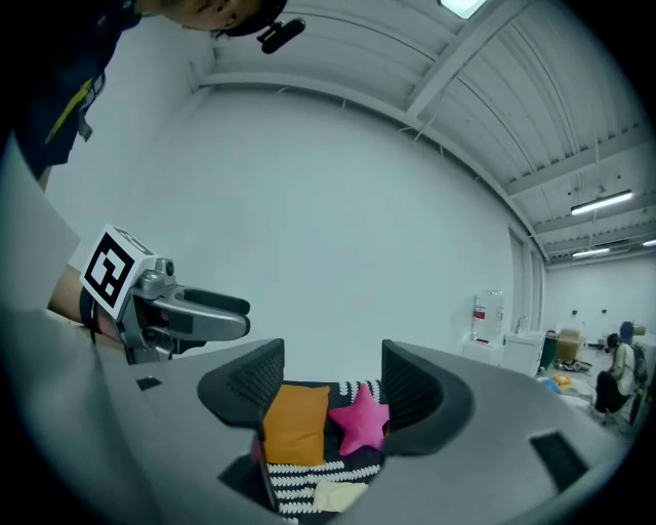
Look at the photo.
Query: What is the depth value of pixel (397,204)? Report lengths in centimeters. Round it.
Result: Around 103 cm
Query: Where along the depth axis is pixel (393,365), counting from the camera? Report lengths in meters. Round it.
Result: Around 0.08 m
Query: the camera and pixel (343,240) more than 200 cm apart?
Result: No
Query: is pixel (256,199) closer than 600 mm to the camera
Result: No
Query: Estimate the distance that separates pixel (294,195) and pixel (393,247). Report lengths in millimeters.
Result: Around 695 mm
